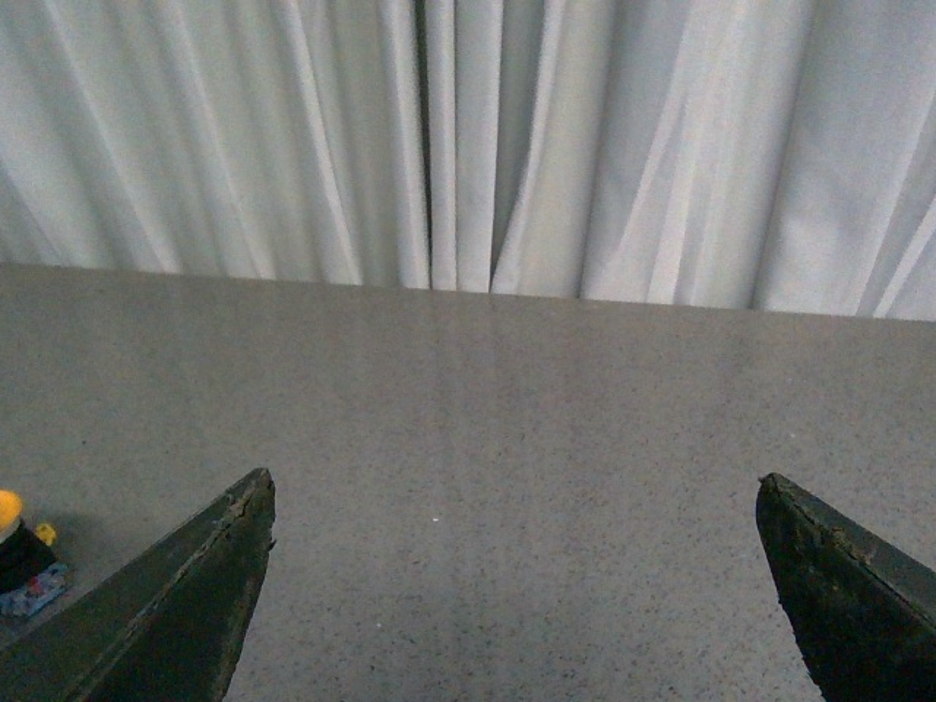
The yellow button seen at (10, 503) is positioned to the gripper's left.
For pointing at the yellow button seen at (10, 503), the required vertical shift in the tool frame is down.
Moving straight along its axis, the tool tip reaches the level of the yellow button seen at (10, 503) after 166 mm.
